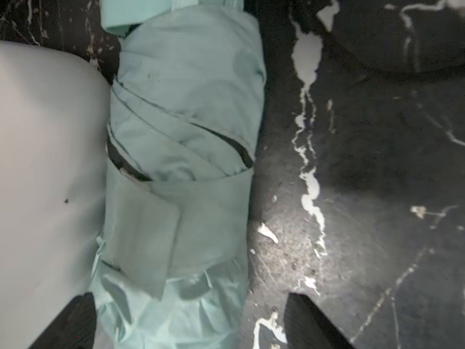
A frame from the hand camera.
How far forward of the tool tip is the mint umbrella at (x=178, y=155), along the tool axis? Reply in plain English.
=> The gripper's remaining advance to be level with the mint umbrella at (x=178, y=155) is 1.0 in.
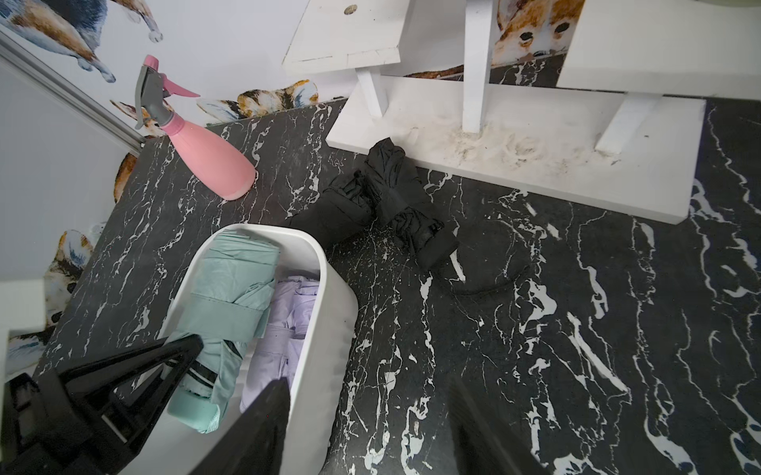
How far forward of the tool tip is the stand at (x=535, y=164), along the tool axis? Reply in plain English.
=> The gripper's remaining advance to be level with the stand at (x=535, y=164) is 11.2 in.
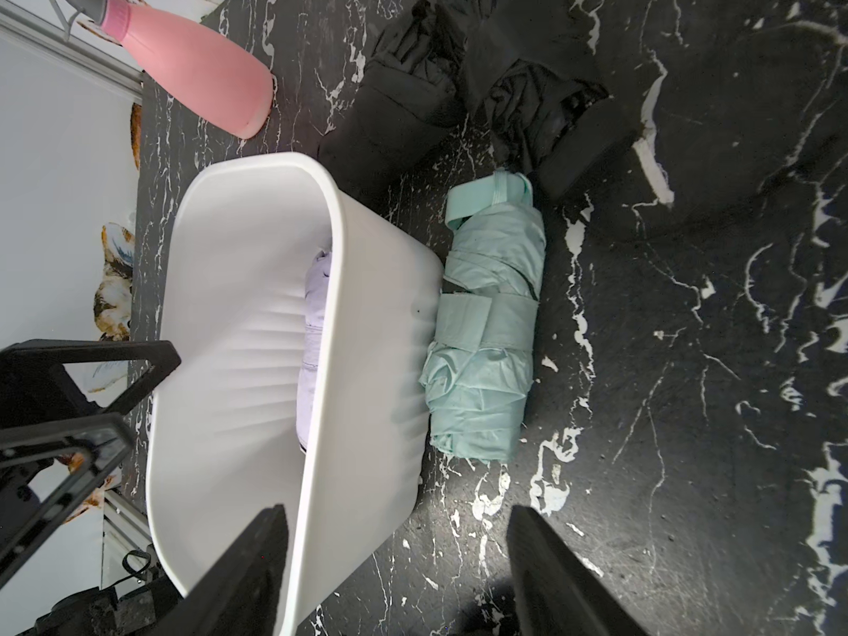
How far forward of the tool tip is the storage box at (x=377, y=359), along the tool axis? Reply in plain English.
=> The gripper's remaining advance to be level with the storage box at (x=377, y=359) is 3.9 in.
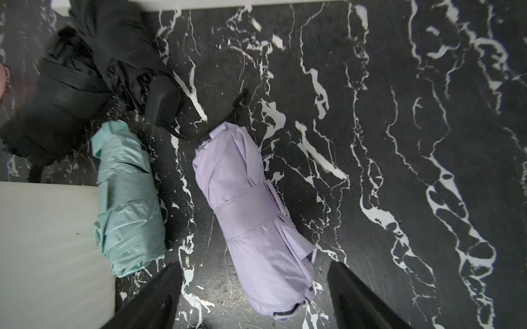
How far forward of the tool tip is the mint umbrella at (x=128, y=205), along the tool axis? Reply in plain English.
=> The gripper's remaining advance to be level with the mint umbrella at (x=128, y=205) is 3.6 in.
